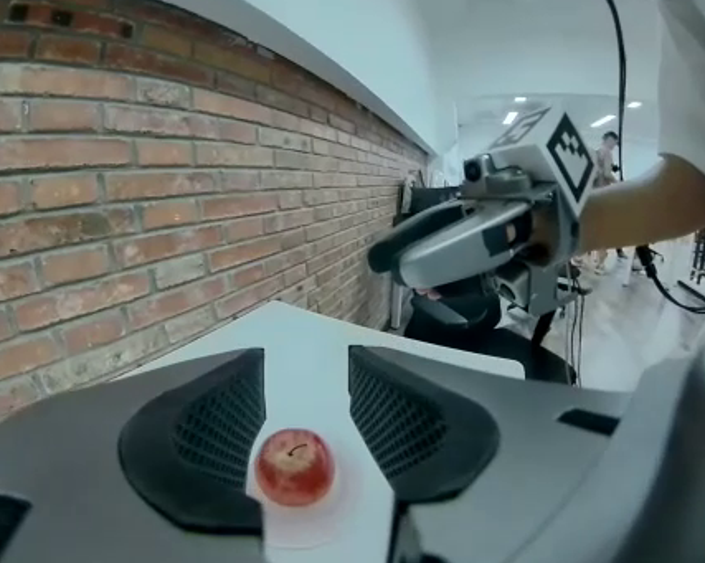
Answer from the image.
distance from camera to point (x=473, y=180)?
20 cm
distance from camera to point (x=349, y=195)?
100 cm
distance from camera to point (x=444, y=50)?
208 cm
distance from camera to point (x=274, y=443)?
22 cm
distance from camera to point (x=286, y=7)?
32 cm
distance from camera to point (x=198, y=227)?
43 cm
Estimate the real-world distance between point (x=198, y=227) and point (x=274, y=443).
41 cm
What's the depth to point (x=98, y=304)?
28 cm
